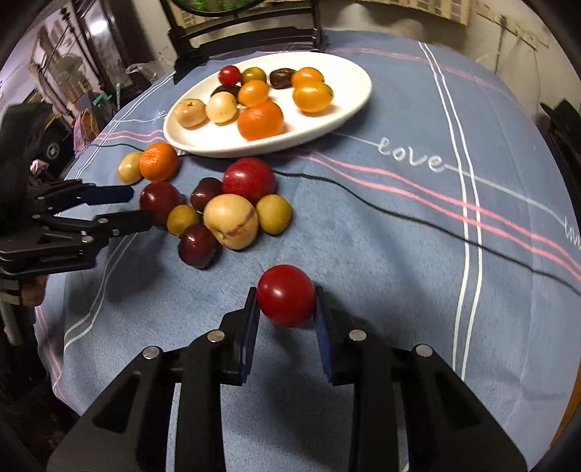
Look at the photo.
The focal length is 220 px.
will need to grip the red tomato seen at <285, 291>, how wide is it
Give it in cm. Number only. 2.8
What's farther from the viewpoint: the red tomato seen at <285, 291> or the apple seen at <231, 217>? apple
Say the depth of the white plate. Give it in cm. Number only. 21.6
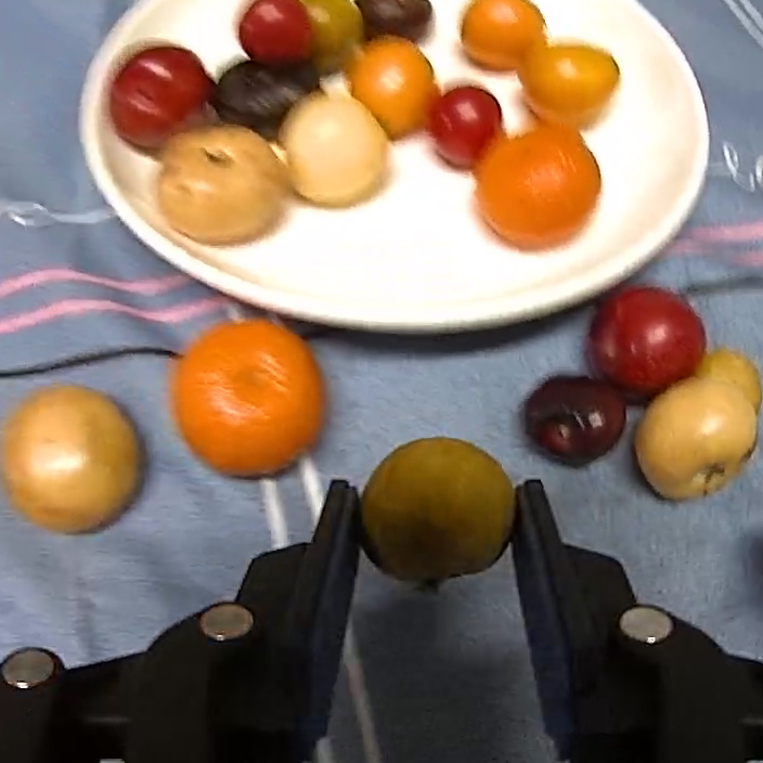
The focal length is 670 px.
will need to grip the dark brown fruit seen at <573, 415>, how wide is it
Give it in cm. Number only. 3.2
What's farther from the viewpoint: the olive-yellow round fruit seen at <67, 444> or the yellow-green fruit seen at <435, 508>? olive-yellow round fruit
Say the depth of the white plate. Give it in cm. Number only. 23.4
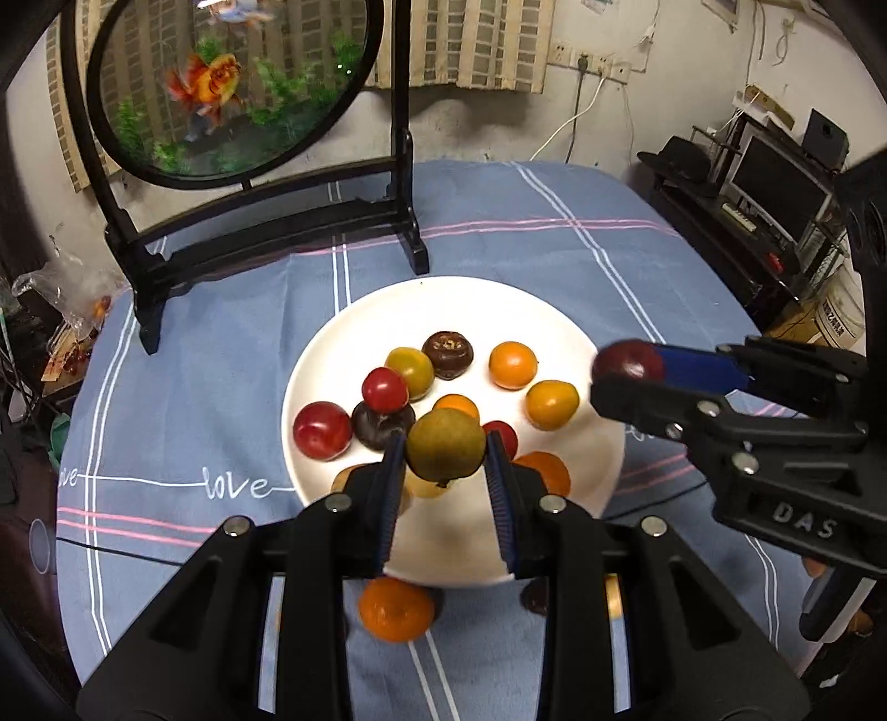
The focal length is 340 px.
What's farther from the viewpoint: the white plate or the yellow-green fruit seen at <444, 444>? white plate
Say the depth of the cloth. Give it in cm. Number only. 22.5
